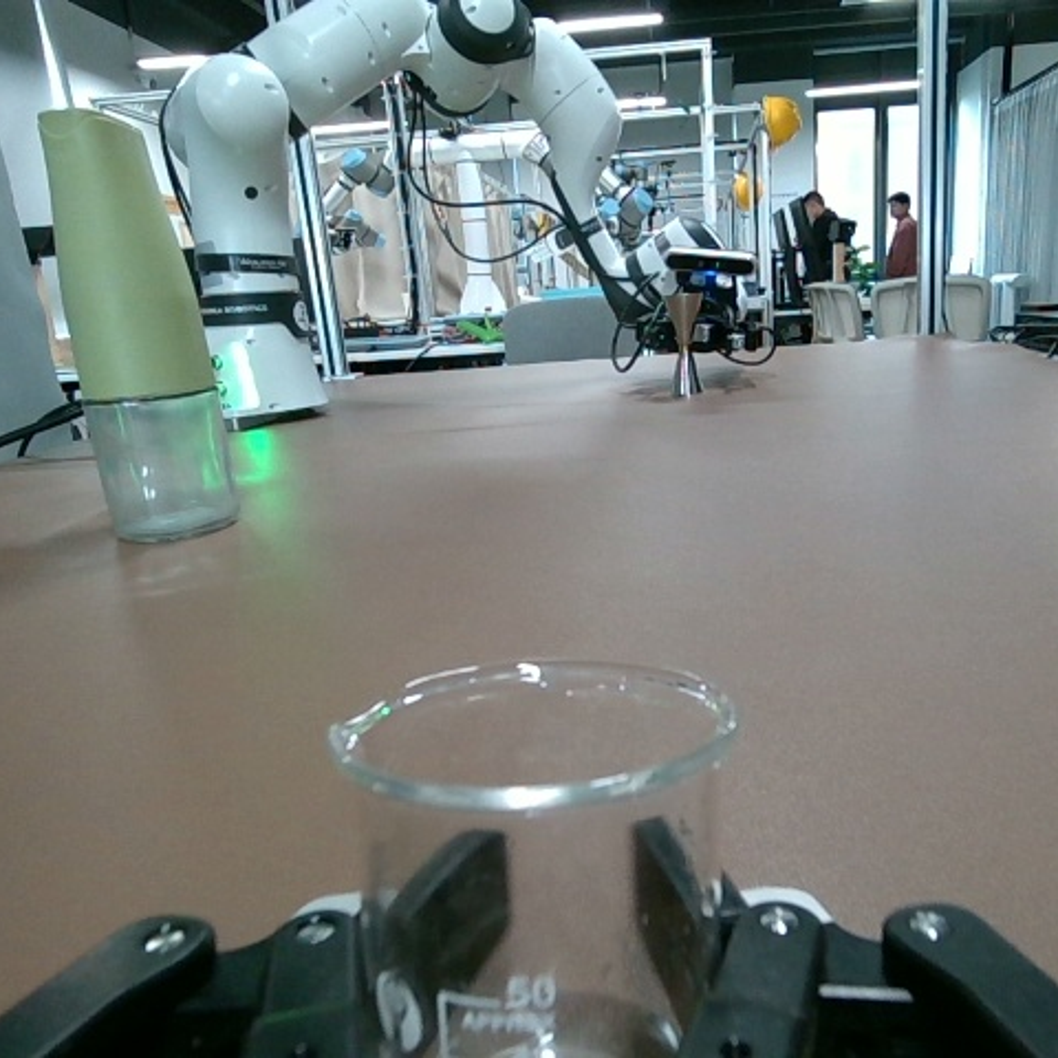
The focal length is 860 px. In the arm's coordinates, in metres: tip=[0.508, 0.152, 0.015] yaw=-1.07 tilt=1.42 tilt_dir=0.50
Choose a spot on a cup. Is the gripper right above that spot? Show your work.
Cup: at (545, 891)
Going straight down, the gripper lands at: (582, 937)
Offset right in the image ≈ 0.001 m
Offset up in the image ≈ -0.054 m, after correcting for the viewing angle (in raw pixels, the point is above the landing spot)
Image right, in the arm's axes = (cos(yaw), sin(yaw)) = (cos(-1.07), sin(-1.07)) = (0.480, -0.877)
Image up, in the arm's axes = (-sin(yaw), cos(yaw)) = (0.877, 0.480)
Move = offset right * image right + offset up * image up = 0.001 * (0.480, -0.877) + (-0.054) * (0.877, 0.480) = (-0.047, -0.027) m
Target = tip + move = (0.508, 0.152) + (-0.047, -0.027) = (0.461, 0.125) m
Length of the move = sqrt((-0.047)^2 + (-0.027)^2) = 0.054 m
Lined up (within 0.02 m)? 0.054 >= 0.02, so no
